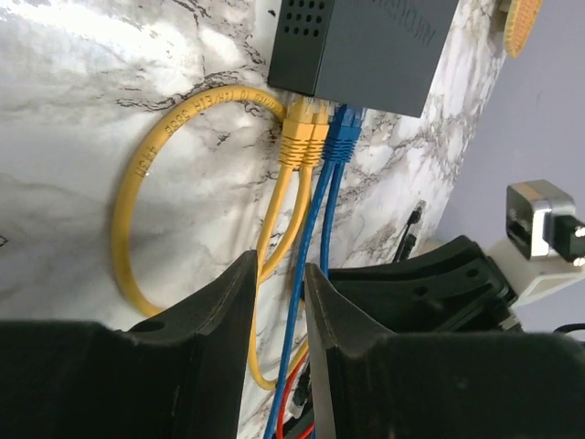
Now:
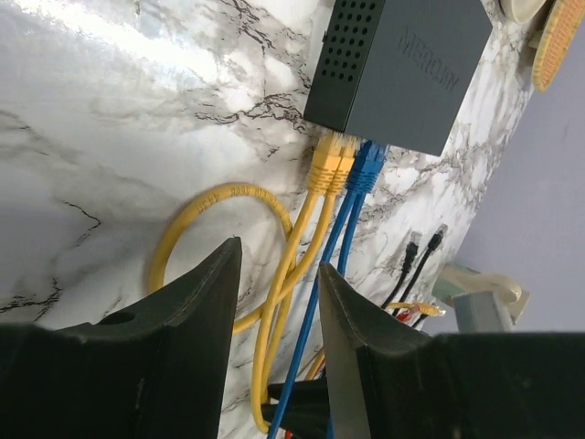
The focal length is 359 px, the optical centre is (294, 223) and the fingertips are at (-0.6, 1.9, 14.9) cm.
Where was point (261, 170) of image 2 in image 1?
[212, 161]
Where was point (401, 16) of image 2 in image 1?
out of view
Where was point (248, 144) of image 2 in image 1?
[190, 132]
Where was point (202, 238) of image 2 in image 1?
[151, 243]
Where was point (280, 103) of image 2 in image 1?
[225, 83]
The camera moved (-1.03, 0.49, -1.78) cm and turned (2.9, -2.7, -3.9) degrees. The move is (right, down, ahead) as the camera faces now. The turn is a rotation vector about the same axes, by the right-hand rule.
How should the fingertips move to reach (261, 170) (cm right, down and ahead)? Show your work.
In image 1: (212, 161)
Lens distortion: small
Corrected for the turn = (212, 161) rotated by (-2.9, 2.7, 3.9) degrees = (234, 175)
Shift in x = 234 − 261 = -27 px
Pixels from centre = 234 − 294 = -60 px
Depth = (focal length × move right − pixels from centre × move ahead) ÷ shift = (359 × (-1.03) − (-60) × (-1.78)) ÷ (-27) = (-369.77 − 106.8) ÷ (-27) = -476.57 ÷ (-27) = 17.7 cm
Right of the camera = (x − centre x) × depth ÷ focal length = (261 − 294) × 17.7 ÷ 359 = -1.6 cm
Down from the camera = (y − centre y) × depth ÷ focal length = (170 − 223) × 17.7 ÷ 359 = -2.6 cm
From the fingertips = (right, down, depth) − fingertips = (-1.6, -2.6, 17.7) − (-0.6, 1.9, 14.9) = (-1.0, -4.5, 2.8) cm
If I closed now, would that point be between the fingertips? no
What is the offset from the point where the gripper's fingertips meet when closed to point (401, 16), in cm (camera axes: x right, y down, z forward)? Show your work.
In image 1: out of view, so can't triangulate
Depth ≈ 15.9 cm
Right of the camera = (x − centre x) × depth ÷ focal length = (401 − 294) × 15.9 ÷ 359 = 4.7 cm
Down from the camera = (y − centre y) × depth ÷ focal length = (16 − 223) × 15.9 ÷ 359 = -9.2 cm
From the fingertips = (right, down, depth) − fingertips = (4.7, -9.2, 15.9) − (-0.6, 1.9, 14.9) = (5.3, -11.1, 1.0) cm
If I closed now, would that point be between the fingertips? no
